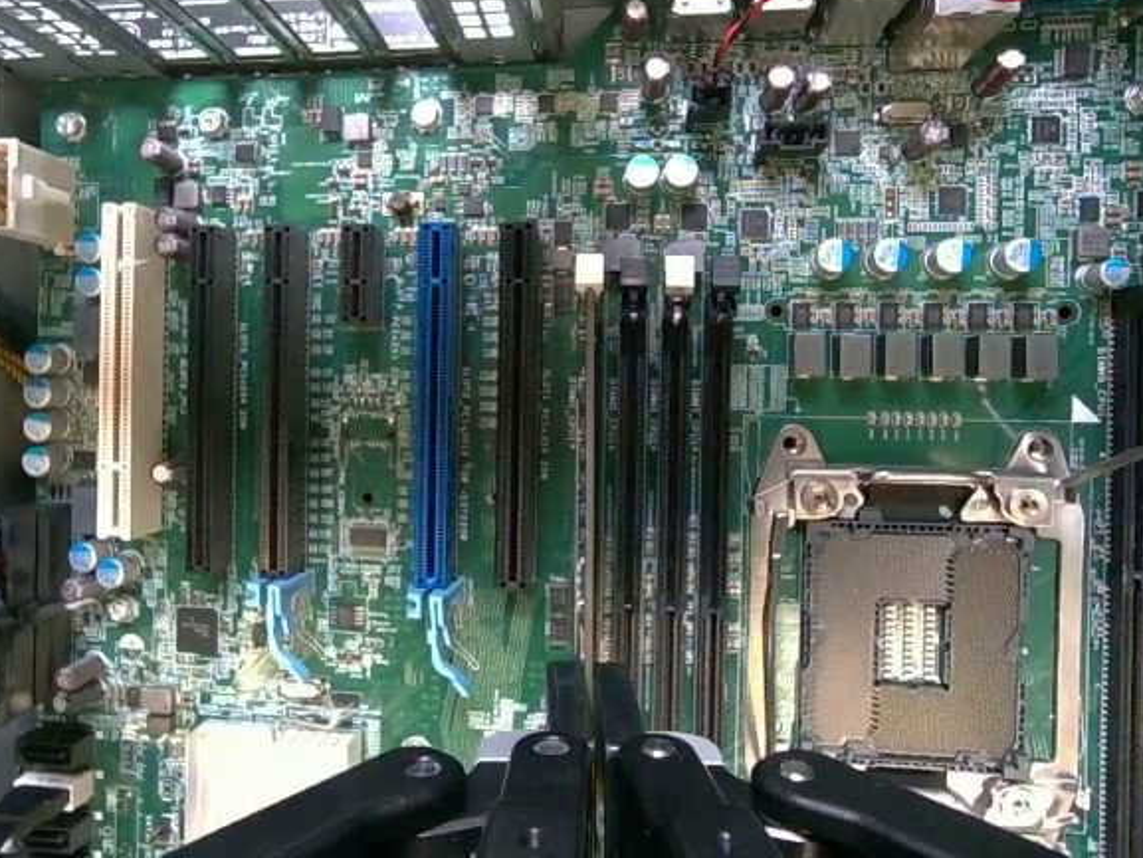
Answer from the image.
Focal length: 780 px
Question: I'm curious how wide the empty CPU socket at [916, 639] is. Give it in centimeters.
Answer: Around 4.8 centimeters, I'd say.

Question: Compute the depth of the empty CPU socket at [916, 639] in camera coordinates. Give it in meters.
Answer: I'd estimate 0.186 meters.

